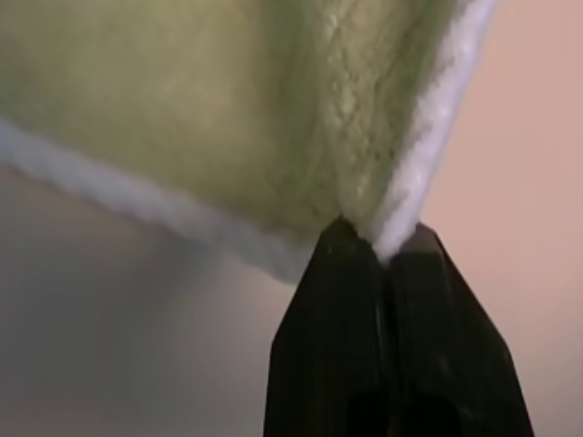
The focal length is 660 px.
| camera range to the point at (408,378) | 79 mm |
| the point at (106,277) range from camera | 172 mm |
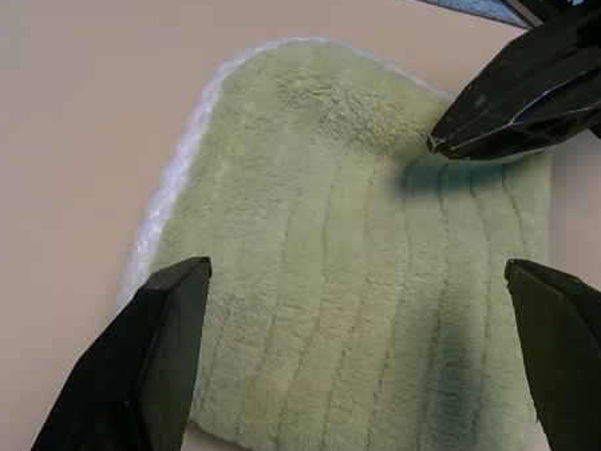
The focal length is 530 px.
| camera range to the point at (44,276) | 203 mm |
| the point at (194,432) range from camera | 169 mm |
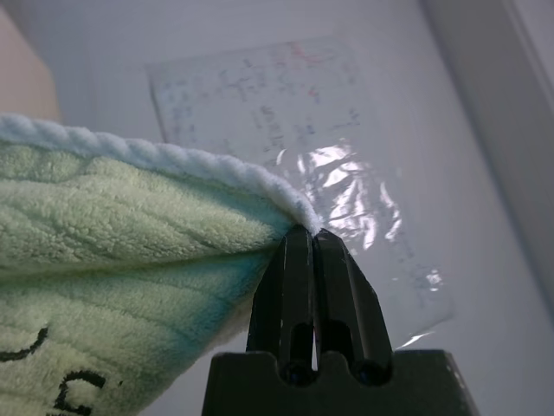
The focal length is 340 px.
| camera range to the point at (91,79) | 600 mm |
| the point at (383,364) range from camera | 72 mm |
